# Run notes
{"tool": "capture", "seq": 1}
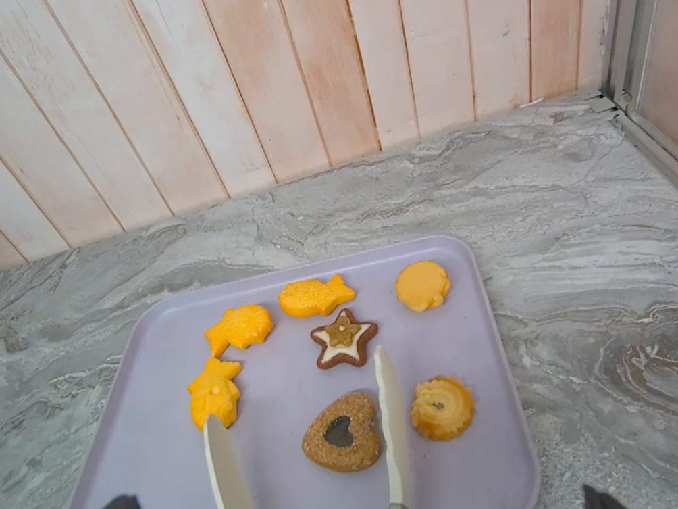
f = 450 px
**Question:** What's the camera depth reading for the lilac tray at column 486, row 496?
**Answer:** About 25.4cm.

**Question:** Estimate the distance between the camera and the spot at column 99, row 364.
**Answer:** The camera is 44.1cm from the spot at column 99, row 364.

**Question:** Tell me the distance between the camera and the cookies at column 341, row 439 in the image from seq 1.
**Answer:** It's roughly 30.2cm from the lens.

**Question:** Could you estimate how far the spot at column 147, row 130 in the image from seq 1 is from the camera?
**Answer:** 52.4cm from the camera.

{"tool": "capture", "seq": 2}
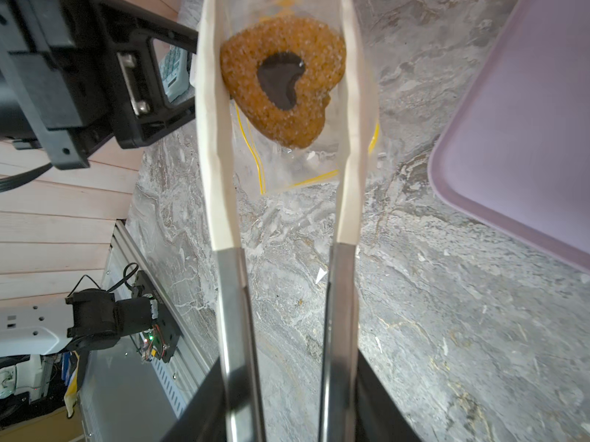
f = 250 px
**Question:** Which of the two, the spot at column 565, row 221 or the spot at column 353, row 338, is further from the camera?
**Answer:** I think the spot at column 565, row 221.

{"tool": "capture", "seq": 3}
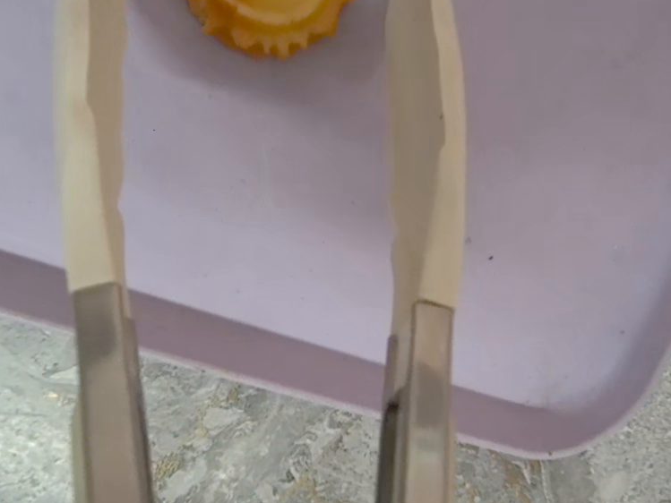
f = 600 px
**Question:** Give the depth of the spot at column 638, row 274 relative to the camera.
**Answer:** I'd say 19.6cm.

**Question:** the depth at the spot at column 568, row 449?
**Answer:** Maybe 19.2cm.

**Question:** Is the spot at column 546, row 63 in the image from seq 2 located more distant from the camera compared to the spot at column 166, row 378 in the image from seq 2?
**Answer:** no

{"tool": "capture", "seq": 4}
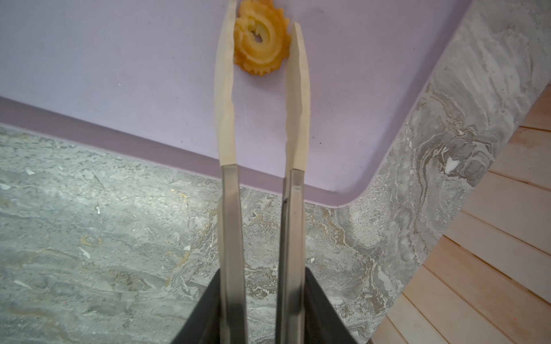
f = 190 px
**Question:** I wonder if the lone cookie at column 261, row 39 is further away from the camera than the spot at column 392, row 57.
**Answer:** no

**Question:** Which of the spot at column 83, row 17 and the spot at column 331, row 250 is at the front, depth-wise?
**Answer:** The spot at column 83, row 17, it seems.

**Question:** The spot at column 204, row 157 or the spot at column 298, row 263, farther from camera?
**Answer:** The spot at column 204, row 157 is more distant.

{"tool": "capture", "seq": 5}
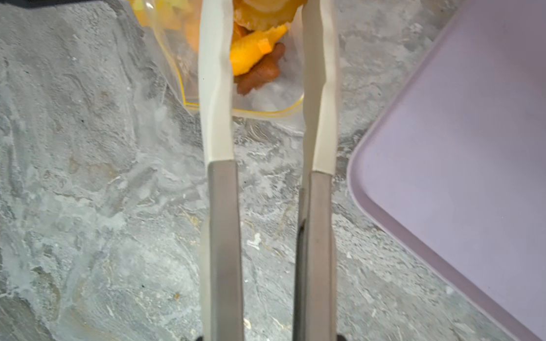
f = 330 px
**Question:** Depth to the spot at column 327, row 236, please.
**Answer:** The camera is 7.7cm from the spot at column 327, row 236.

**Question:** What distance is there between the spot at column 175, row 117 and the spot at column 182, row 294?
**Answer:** I'd say 15.4cm.

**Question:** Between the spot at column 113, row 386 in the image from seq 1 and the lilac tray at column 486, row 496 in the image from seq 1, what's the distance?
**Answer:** I'd say 31.4cm.

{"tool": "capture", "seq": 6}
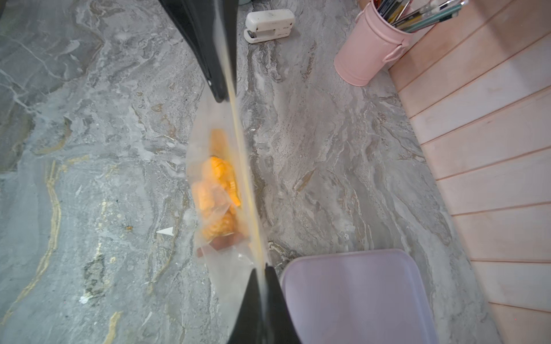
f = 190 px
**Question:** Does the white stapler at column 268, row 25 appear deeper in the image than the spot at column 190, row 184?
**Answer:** yes

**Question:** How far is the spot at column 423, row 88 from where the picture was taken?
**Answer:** Somewhere near 42.2cm.

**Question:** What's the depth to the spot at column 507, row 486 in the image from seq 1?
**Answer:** Somewhere near 25.5cm.

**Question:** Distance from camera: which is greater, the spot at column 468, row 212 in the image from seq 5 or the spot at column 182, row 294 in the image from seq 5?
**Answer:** The spot at column 182, row 294 in the image from seq 5.

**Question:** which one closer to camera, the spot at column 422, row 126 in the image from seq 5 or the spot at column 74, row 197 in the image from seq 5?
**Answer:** The spot at column 422, row 126 in the image from seq 5 is nearer the lens.

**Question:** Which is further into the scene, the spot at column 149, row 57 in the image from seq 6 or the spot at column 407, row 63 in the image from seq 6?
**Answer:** The spot at column 407, row 63 in the image from seq 6 is the more distant one.

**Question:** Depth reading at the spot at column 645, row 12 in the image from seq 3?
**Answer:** About 17.4cm.

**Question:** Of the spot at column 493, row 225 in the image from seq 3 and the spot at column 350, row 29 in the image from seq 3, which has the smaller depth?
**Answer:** The spot at column 350, row 29 in the image from seq 3, by the look of it.

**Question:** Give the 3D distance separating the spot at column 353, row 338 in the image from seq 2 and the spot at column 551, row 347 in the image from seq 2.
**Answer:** About 19.5cm.

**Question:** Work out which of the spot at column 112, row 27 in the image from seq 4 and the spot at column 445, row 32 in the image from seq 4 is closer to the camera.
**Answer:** It looks like the spot at column 112, row 27 in the image from seq 4 is nearer.

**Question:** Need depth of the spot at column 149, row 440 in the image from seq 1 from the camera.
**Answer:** Estimated at 36.0cm.

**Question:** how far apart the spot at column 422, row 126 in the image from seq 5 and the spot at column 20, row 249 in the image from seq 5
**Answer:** They're about 41.4cm apart.

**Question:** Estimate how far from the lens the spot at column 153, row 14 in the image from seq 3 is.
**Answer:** About 14.2cm from the camera.

